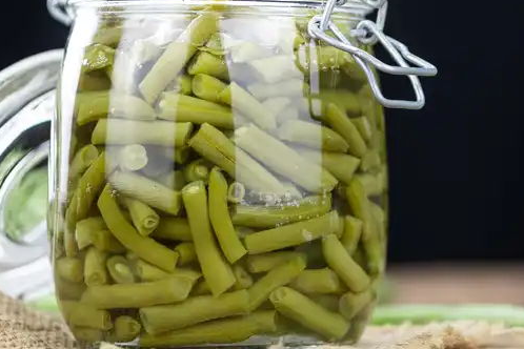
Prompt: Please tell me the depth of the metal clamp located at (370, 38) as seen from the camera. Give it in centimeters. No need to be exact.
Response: Approximately 66 centimeters.

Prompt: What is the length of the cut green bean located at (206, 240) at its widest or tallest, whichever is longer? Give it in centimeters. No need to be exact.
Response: Approximately 3 centimeters.

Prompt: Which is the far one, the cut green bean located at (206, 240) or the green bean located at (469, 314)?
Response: The green bean.

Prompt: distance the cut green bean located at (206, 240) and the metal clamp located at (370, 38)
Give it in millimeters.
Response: Approximately 101 millimeters.

